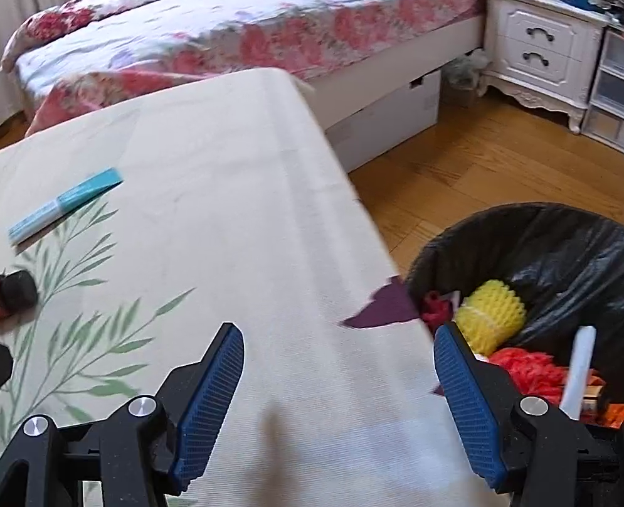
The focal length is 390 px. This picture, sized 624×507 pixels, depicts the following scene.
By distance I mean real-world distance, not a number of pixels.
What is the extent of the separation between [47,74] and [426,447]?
953mm

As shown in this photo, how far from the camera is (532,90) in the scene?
1388 millimetres

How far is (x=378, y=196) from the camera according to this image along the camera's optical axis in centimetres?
117.8

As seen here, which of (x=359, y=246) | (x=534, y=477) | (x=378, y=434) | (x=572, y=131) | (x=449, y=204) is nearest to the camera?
(x=534, y=477)

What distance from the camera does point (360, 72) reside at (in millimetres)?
986

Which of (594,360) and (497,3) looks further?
(497,3)

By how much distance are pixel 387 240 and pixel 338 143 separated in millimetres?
336

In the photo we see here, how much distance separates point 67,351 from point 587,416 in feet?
1.088

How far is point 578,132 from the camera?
1.351 meters

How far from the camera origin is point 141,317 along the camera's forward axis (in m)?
0.167

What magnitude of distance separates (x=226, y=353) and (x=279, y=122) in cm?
21.3

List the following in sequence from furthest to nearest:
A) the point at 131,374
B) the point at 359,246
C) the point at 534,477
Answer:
the point at 359,246, the point at 131,374, the point at 534,477

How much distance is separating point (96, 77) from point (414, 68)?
1031mm

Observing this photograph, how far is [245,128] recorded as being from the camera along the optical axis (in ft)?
0.900

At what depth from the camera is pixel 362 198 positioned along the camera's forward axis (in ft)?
3.875

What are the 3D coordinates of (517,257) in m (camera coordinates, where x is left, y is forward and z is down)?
(-0.177, 0.301, 0.005)

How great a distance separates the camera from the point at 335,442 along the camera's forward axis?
12.2cm

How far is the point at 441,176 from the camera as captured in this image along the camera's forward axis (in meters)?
1.218

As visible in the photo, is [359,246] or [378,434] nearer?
[378,434]

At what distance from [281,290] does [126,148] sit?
0.659 ft

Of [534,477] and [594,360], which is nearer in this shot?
[534,477]

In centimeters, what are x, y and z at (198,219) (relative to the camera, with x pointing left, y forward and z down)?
(6.3, 20.9, -1.8)

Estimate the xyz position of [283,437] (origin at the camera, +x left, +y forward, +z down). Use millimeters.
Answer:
(11, 125, 65)
